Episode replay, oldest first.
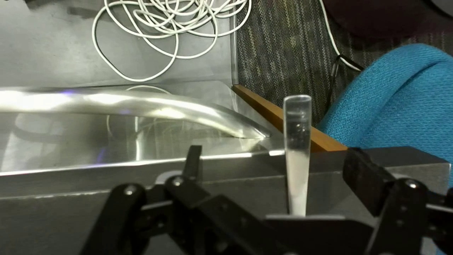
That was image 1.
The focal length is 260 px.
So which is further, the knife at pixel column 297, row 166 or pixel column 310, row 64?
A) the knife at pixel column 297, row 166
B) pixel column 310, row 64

B

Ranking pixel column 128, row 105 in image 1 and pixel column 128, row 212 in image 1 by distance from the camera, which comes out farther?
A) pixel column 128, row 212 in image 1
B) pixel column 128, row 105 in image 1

B

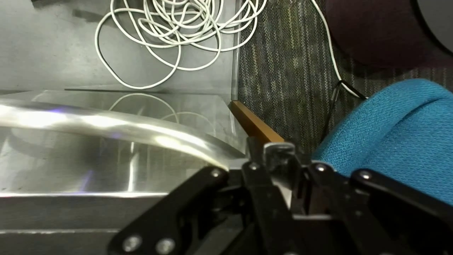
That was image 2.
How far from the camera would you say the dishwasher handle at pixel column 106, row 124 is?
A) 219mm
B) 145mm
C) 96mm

A

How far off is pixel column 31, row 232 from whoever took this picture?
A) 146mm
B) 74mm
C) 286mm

A

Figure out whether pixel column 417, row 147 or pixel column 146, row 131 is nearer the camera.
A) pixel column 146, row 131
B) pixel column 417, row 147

A

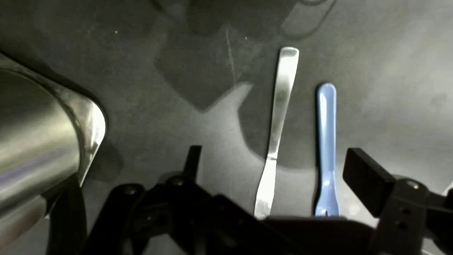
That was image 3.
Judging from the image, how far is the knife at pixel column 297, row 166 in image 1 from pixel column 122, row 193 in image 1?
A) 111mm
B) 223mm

A

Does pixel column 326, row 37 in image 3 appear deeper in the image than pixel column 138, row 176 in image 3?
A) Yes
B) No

B

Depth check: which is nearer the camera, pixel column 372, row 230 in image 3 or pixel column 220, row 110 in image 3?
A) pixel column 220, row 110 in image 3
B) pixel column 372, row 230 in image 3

B

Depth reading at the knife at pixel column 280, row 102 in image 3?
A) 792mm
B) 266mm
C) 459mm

B

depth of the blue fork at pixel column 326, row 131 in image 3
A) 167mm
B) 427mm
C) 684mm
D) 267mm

D

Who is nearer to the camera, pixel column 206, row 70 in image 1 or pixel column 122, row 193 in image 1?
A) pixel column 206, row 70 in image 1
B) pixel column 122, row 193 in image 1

B

